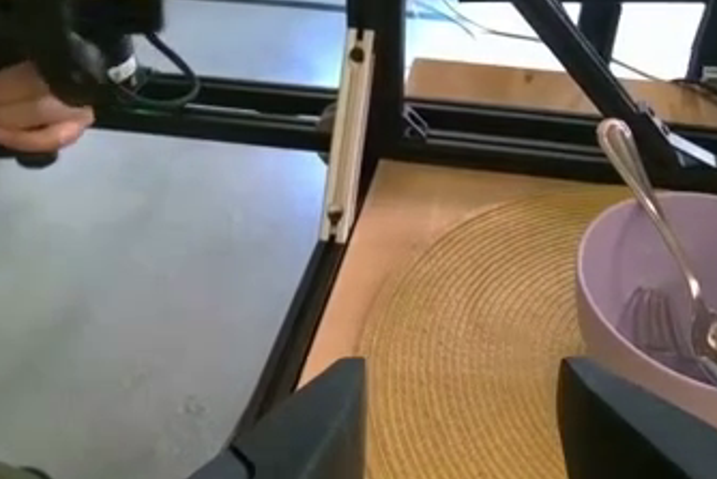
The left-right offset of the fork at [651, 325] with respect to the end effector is 13.5 cm to the right.
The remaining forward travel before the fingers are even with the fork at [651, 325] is 28.0 cm.
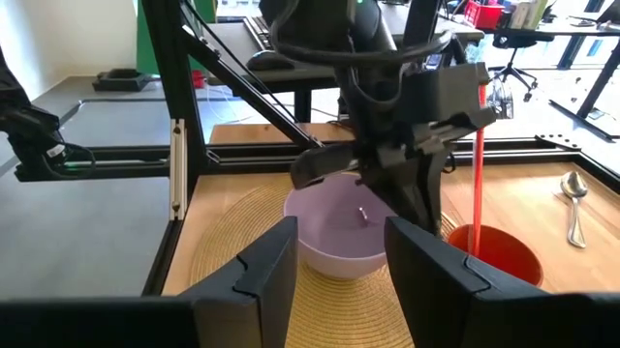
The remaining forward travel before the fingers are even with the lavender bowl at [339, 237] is 27.1 cm.
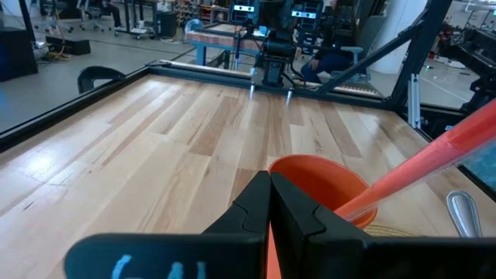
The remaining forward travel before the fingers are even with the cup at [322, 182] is 10.8 cm.
